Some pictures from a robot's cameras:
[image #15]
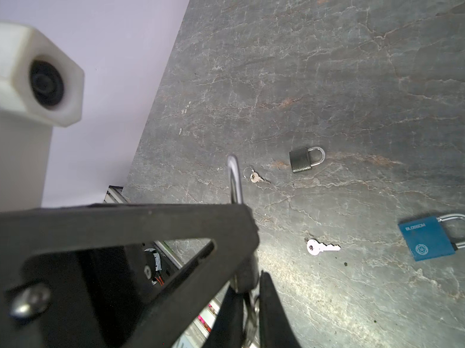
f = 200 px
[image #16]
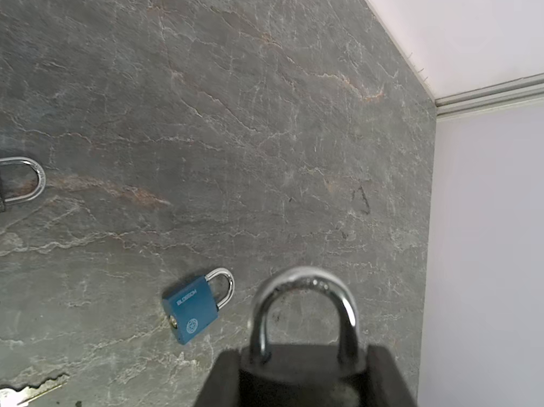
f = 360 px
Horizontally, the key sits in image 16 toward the left.
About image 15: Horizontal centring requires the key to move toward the left.
